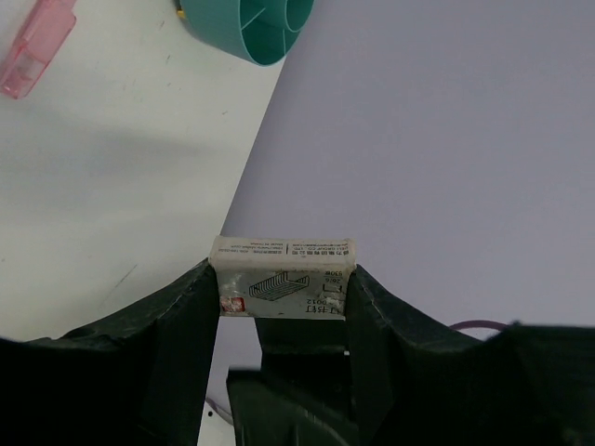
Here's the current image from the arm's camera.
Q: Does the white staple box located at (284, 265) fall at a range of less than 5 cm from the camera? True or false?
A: False
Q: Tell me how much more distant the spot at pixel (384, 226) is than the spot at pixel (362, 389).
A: 56.7 cm
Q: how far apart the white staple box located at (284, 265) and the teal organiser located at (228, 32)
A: 31.2 cm
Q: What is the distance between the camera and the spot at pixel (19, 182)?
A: 32.5 cm
